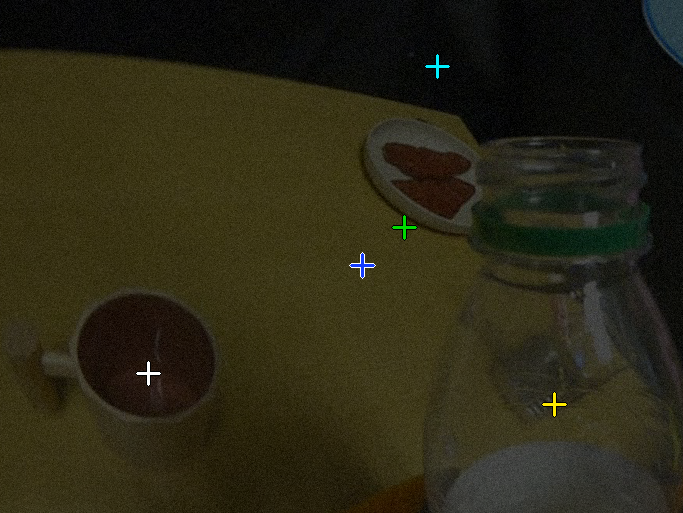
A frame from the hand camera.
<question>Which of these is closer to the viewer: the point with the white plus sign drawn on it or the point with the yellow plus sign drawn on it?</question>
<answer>Pretty sure it's the point with the yellow plus sign drawn on it.</answer>
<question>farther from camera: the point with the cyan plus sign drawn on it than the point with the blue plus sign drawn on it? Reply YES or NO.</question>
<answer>YES</answer>
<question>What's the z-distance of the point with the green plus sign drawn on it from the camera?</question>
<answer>Roughly 0.590 m from the viewpoint.</answer>
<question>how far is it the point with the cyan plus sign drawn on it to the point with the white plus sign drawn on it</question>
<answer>It comes to 0.859 m.</answer>
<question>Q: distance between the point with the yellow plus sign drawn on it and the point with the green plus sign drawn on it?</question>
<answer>I'd say 0.516 m.</answer>
